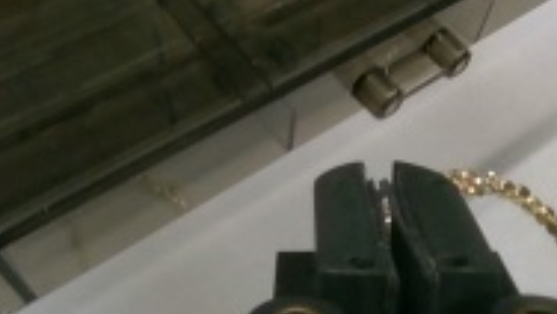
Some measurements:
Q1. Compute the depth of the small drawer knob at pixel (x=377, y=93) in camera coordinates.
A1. roughly 6.4 inches

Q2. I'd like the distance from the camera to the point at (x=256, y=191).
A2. roughly 9.7 inches

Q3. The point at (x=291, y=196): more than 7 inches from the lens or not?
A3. yes

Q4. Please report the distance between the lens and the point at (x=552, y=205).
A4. roughly 9.6 inches

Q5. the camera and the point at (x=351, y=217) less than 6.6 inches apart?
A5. yes

